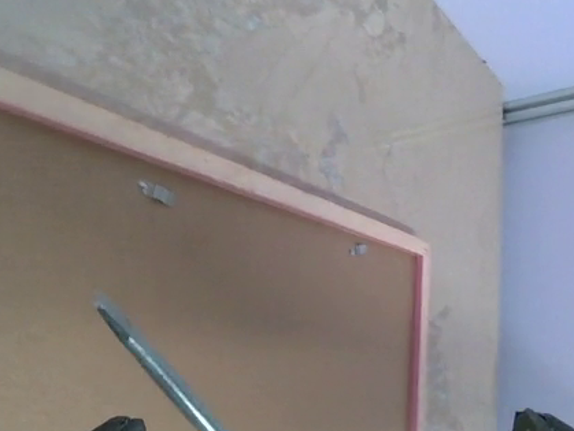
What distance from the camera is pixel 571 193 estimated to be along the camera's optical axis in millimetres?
731

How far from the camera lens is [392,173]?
1.692ft

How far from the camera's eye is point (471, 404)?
601mm

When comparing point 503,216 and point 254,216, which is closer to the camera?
point 254,216

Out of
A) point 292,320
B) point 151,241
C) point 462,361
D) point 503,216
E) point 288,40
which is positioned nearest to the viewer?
point 151,241

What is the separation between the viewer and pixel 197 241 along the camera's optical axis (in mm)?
320

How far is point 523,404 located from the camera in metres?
0.694

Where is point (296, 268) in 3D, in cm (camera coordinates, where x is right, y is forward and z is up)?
(0.7, 38.2, -3.9)

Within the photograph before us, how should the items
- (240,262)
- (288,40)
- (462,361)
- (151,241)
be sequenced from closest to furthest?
(151,241) → (240,262) → (288,40) → (462,361)

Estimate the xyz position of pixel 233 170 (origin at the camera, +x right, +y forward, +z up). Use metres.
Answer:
(-0.033, 0.338, 0.027)

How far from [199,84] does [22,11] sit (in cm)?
10.6

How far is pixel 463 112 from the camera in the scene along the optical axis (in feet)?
2.161

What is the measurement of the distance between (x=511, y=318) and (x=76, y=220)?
648 millimetres

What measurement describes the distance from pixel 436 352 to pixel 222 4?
0.389 meters

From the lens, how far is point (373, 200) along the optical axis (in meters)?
0.486

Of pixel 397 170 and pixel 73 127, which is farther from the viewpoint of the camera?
pixel 397 170

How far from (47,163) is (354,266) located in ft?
0.823

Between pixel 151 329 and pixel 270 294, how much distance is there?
0.308 ft

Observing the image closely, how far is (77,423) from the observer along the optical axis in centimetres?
25.4

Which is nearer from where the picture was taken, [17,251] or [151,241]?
[17,251]

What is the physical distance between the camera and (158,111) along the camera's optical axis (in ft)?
1.057

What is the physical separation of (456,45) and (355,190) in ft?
1.021

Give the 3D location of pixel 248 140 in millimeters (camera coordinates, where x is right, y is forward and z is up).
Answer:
(-26, 375, 51)
